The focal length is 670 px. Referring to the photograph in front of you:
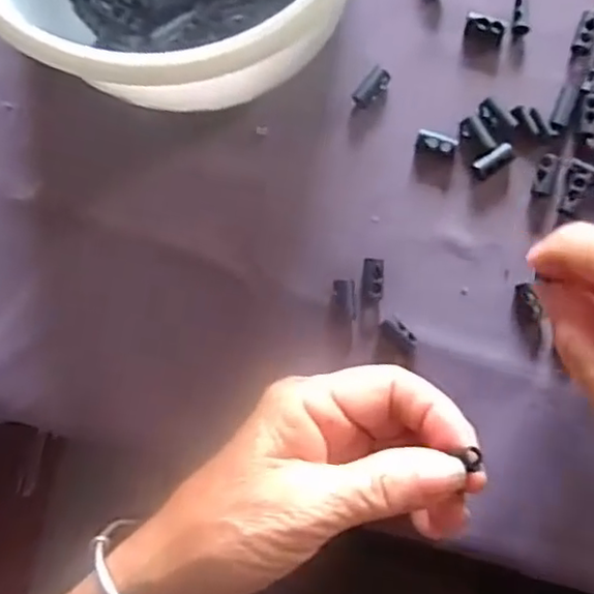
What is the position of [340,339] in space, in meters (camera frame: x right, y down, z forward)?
(0.020, 0.019, 0.293)

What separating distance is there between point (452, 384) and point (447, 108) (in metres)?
0.123

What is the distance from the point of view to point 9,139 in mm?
304

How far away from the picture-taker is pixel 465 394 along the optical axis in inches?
11.35

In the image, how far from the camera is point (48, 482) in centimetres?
72.4

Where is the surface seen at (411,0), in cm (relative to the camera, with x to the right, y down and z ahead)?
(5.2, -13.3, 29.6)

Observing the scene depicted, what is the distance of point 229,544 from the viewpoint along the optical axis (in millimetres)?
228

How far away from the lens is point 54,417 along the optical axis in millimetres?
295

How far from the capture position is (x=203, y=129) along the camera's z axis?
29.8cm

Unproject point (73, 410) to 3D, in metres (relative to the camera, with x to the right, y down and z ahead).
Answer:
(-0.095, 0.049, 0.295)

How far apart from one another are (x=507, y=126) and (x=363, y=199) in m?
0.071

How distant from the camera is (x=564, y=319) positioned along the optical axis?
234 millimetres

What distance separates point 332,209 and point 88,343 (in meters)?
0.121

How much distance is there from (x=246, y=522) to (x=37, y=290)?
0.462 feet

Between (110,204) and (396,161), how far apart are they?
0.127 metres

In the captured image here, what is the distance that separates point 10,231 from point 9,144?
0.129 feet

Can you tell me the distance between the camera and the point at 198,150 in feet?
0.978

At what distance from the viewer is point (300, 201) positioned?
0.977 feet
